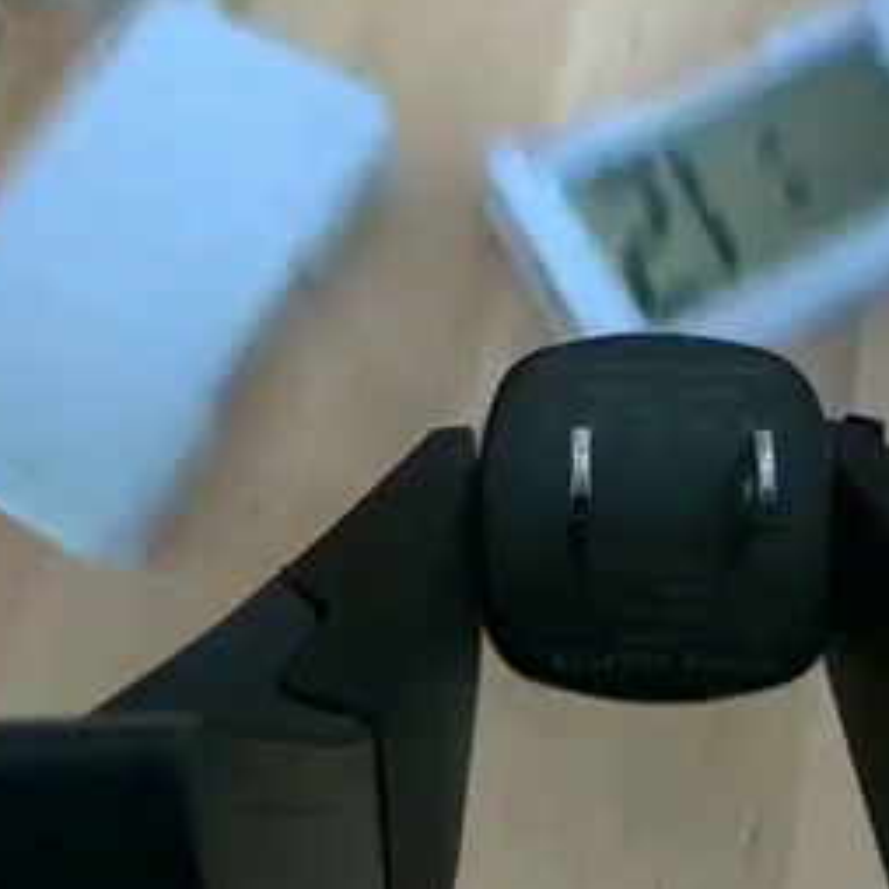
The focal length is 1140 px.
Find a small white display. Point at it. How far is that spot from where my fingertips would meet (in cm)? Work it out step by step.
Where the fingertips would meet: at (672, 488), depth ≈ 10.9 cm
Small white display: at (764, 187), depth ≈ 14.0 cm
Ahead = object depth − fingertip depth = 14.0 − 10.9 = 3.1 cm
Right of the fingertips ≈ 1.4 cm
Down from the fingertips ≈ -3.2 cm
Distance = √(ahead² + right² + down²) = √(3.1² + 1.4² + (-3.2)²) = 4.7 cm
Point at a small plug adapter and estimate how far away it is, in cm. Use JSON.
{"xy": [656, 509], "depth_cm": 8.8}
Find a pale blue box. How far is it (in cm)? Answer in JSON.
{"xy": [113, 278], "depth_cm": 12.6}
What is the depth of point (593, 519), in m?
0.088
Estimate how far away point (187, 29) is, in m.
0.137
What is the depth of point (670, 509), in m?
0.088
